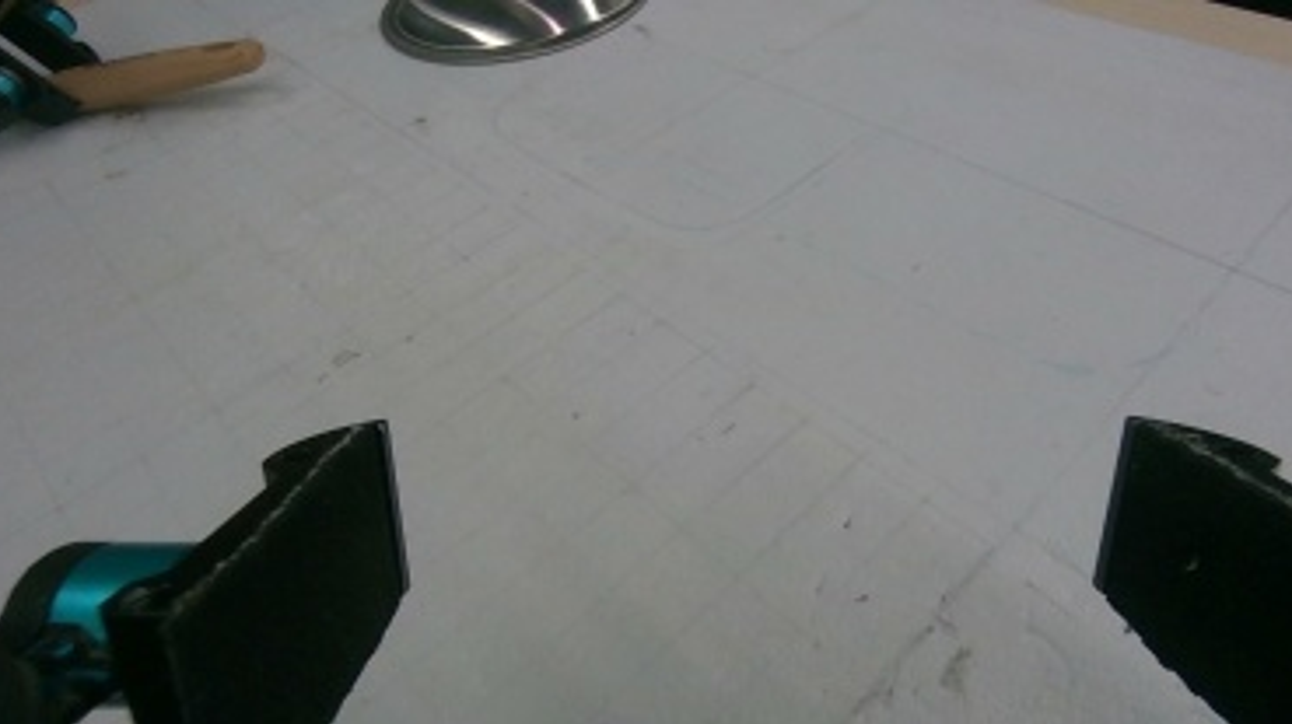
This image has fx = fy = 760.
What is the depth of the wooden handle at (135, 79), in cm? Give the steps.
Real size ≈ 9.6 cm
Opposite edges: (64, 93), (263, 55)
Size in the image = √((263 − 64)² + (93 − 55)²) = 203 px
Depth = focal length × real size / size in the image = 760 × 9.6 / 203 = 35.9 cm
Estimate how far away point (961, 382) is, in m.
0.213
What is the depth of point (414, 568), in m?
0.192
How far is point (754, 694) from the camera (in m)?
0.165
